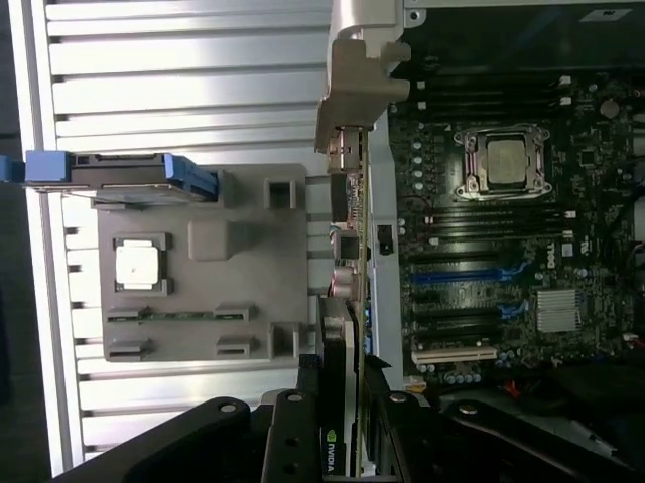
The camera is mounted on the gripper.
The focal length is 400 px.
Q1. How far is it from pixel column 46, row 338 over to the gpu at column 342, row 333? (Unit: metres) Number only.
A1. 0.425

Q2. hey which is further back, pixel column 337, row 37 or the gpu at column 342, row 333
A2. pixel column 337, row 37

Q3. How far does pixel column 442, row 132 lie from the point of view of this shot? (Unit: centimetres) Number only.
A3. 40.8

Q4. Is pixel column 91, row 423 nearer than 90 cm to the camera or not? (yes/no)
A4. yes

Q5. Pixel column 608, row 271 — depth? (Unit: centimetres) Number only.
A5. 41.8

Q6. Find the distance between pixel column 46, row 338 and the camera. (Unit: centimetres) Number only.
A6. 42.6

